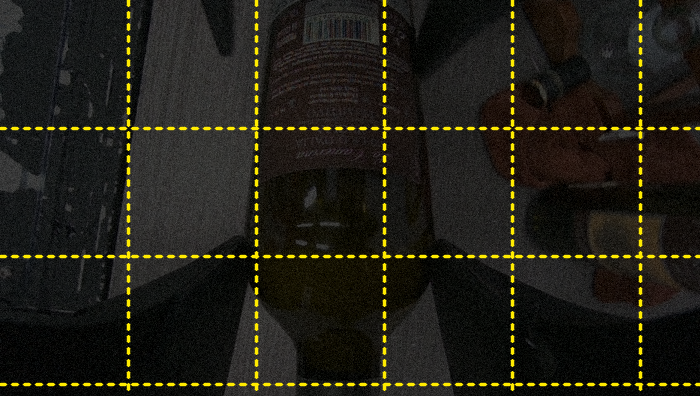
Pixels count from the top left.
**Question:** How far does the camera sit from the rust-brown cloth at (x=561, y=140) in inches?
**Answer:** 13.0

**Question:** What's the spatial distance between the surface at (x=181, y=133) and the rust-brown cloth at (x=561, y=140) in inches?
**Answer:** 13.8

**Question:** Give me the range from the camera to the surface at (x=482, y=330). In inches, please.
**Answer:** 3.6

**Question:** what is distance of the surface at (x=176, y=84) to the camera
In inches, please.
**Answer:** 12.7

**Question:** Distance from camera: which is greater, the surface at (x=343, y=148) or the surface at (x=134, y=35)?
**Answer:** surface at (x=134, y=35)

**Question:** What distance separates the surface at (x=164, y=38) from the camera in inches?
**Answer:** 12.6

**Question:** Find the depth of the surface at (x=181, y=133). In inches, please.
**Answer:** 12.7

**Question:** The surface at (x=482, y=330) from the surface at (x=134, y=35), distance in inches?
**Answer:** 14.4

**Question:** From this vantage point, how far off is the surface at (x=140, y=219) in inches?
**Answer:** 12.6

